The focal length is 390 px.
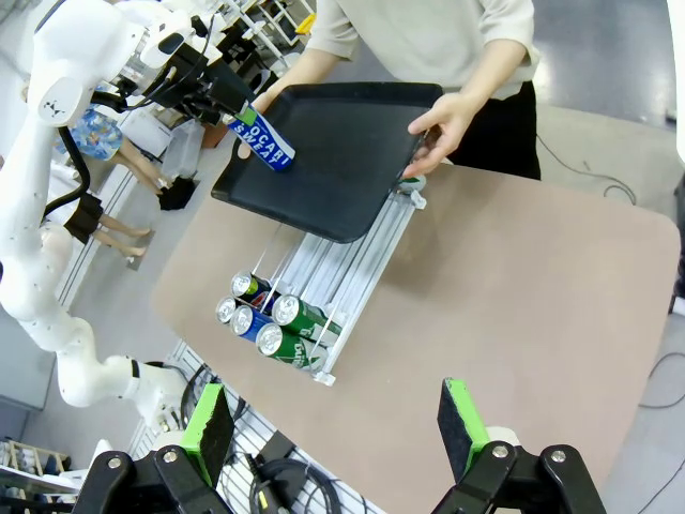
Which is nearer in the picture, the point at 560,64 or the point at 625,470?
the point at 625,470

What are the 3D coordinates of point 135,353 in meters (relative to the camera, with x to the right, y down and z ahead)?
(-1.493, 0.627, 2.487)

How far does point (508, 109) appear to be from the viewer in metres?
0.845

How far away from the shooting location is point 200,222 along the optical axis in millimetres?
1112

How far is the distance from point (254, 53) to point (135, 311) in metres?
2.331

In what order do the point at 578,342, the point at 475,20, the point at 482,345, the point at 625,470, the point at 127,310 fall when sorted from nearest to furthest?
the point at 578,342
the point at 482,345
the point at 475,20
the point at 625,470
the point at 127,310

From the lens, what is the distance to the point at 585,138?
1.501 m

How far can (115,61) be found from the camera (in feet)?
1.203

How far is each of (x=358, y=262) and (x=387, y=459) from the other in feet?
1.168

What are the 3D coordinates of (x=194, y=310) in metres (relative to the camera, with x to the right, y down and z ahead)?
(-0.380, 0.111, 0.946)

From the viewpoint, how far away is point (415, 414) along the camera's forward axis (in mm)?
559

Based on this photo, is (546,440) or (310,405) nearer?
(546,440)

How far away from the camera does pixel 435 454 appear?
0.516m

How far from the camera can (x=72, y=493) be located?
2.435ft

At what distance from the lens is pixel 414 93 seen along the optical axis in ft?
1.838

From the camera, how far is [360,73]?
2532 mm

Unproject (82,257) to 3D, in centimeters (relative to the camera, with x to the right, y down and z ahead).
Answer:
(-282.5, -10.0, 358.6)

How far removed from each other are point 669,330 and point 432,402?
1.130 metres

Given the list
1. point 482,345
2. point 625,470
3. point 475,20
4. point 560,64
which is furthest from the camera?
point 560,64

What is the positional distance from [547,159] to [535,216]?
4.060 feet

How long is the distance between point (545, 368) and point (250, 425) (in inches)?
27.17

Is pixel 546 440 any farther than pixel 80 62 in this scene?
Yes

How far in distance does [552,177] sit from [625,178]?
0.343 meters
